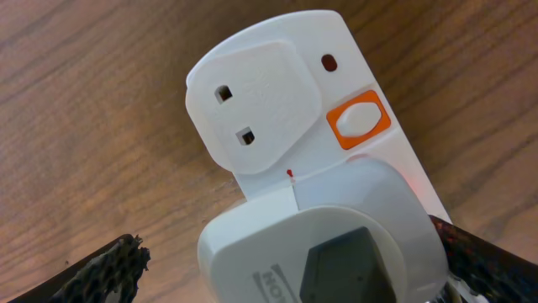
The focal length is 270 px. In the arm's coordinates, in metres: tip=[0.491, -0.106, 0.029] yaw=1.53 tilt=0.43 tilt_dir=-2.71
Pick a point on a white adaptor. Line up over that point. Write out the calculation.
White adaptor: at (290, 112)
Going straight down, the gripper lands at: (265, 250)
Error right in the picture ≈ 0.007 m
Error up in the picture ≈ 0.048 m
Picture right, in the arm's axes = (cos(yaw), sin(yaw)) = (cos(1.53), sin(1.53)) = (0.041, 0.999)
Picture up, in the arm's axes = (-sin(yaw), cos(yaw)) = (-0.999, 0.041)
Move = error right × picture right + error up × picture up = 0.007 × (0.041, 0.999) + 0.048 × (-0.999, 0.041) = (-0.048, 0.009) m
New position = tip + move = (0.491, -0.106) + (-0.048, 0.009) = (0.443, -0.097) m
Distance to move = √((-0.048)² + 0.009²) = 0.049 m
Lined up before moving (within 0.02 m)? 0.049 ≥ 0.02, so no
